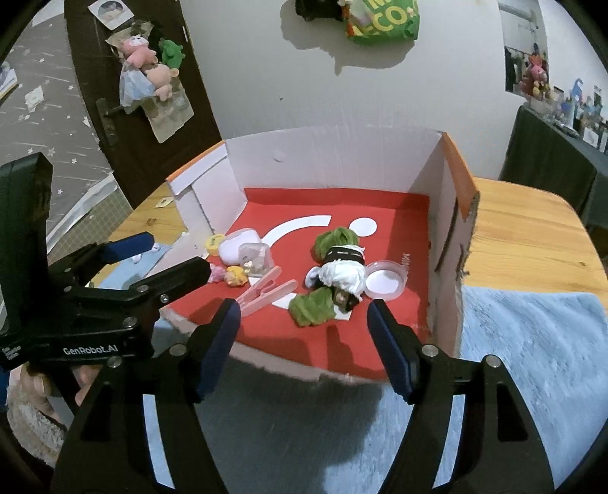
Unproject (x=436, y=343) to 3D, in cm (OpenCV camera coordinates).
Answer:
(9.7, 7.3, 13.8)

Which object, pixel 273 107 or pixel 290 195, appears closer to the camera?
pixel 290 195

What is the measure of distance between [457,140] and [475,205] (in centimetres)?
120.6

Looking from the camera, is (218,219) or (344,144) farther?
(218,219)

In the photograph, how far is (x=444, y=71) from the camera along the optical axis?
28.44 inches

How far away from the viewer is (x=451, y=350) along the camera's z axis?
103 millimetres

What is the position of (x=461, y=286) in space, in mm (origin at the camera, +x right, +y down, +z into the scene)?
(108, 30, 130)

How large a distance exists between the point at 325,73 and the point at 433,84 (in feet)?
1.790

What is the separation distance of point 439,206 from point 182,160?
4.580 ft

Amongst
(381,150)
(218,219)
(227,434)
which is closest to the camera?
(227,434)

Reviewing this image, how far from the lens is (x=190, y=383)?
0.199ft

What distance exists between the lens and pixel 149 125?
944 millimetres

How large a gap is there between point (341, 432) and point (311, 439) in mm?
22

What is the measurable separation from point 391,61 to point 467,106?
42.9 centimetres

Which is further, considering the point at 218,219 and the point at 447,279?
the point at 218,219

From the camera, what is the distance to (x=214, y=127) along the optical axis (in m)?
1.409

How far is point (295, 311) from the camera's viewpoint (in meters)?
0.182

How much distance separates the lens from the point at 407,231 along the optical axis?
0.795 ft

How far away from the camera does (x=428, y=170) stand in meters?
0.218

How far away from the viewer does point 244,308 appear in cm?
20.2

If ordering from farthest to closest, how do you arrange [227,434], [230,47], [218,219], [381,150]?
[230,47] → [218,219] → [381,150] → [227,434]

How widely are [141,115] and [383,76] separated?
1237mm

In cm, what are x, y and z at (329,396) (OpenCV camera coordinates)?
(2.0, 11.3, 14.5)
